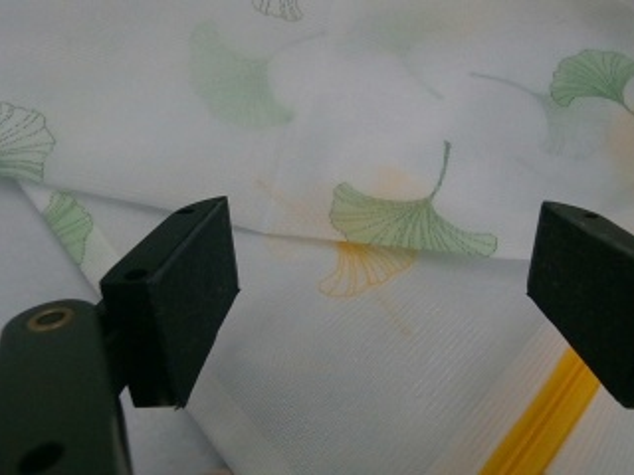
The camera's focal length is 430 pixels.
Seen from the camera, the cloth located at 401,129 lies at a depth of 166mm.
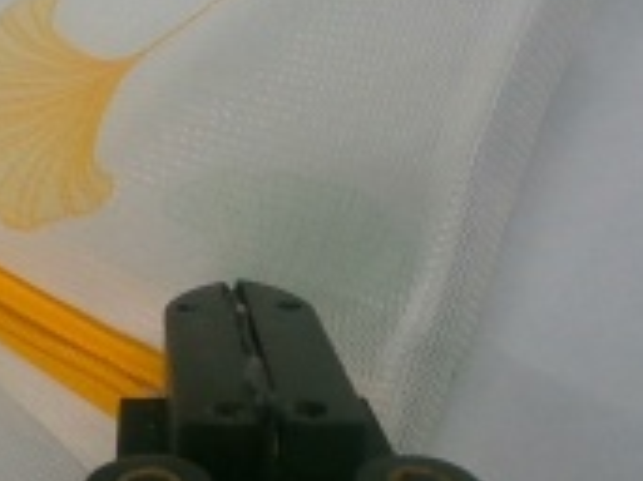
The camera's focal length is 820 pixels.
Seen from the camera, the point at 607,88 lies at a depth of 125mm.
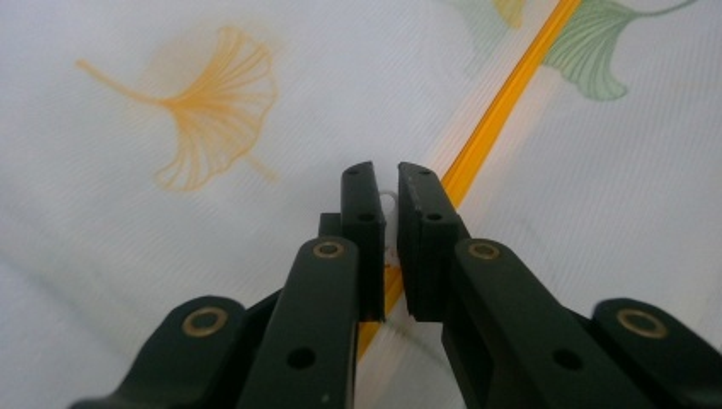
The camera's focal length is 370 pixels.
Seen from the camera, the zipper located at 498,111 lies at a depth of 134mm.
